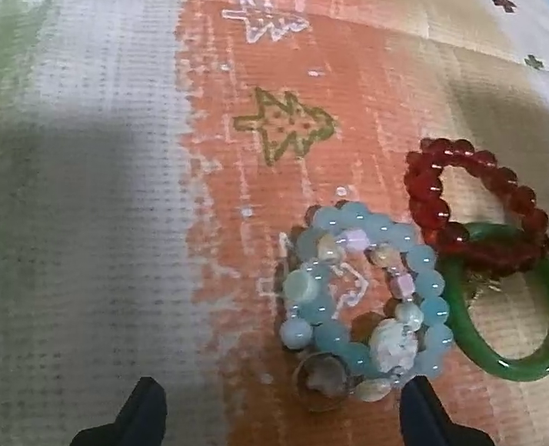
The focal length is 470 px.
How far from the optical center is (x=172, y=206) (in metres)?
0.165

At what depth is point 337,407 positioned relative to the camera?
148 mm

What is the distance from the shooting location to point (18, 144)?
6.22 inches

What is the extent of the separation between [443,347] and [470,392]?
0.022 meters

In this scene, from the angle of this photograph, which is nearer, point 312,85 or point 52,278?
point 52,278

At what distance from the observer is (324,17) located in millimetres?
236

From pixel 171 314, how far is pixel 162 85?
0.315 feet

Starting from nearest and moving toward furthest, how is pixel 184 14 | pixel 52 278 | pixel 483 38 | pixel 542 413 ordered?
1. pixel 52 278
2. pixel 542 413
3. pixel 184 14
4. pixel 483 38

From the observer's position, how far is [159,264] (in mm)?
154

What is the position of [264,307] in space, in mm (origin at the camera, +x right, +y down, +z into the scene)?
(-4, 28, 157)

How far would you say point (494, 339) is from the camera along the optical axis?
0.583ft

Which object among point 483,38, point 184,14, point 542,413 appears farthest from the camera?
point 483,38

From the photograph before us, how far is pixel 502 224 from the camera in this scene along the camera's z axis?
20.6 cm

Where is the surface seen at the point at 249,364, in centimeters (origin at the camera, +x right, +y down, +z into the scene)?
(-0.8, 4.5, 14.7)

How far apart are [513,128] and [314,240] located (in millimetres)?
154

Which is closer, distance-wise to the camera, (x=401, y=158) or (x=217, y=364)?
(x=217, y=364)

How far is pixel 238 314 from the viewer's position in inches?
6.04

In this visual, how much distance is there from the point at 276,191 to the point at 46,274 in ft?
0.291

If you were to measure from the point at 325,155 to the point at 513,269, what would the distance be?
3.73 inches

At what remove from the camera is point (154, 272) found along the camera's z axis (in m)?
0.152

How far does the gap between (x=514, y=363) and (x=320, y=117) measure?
0.134 meters

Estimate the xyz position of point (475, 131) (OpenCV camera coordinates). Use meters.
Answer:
(0.105, -0.050, 0.230)
